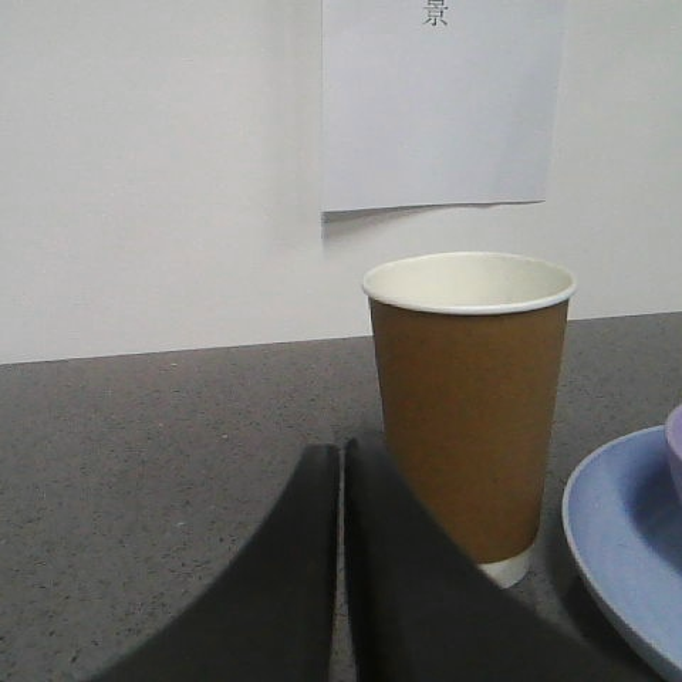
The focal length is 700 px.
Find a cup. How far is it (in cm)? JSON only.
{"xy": [468, 323], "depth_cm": 25.0}
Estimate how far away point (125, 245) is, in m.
0.59
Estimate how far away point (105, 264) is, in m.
0.60
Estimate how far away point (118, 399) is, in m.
0.51
